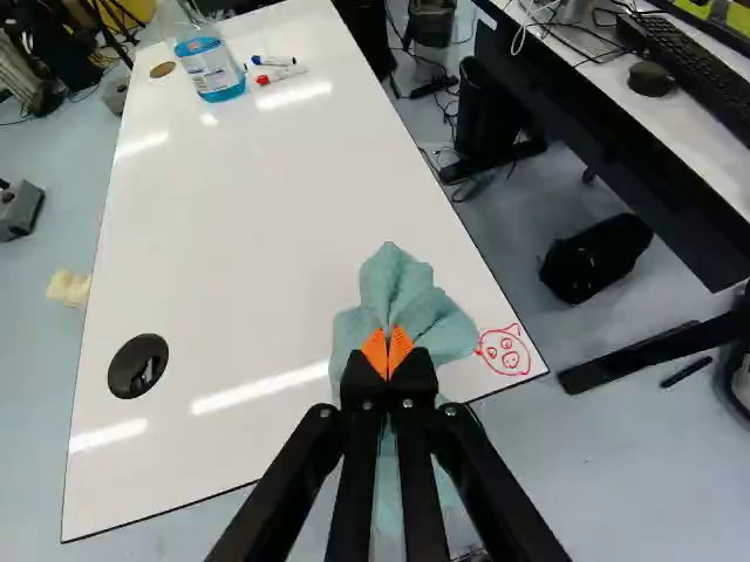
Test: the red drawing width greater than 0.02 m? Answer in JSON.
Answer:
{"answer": true}
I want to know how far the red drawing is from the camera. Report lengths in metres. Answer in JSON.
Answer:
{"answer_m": 0.33}
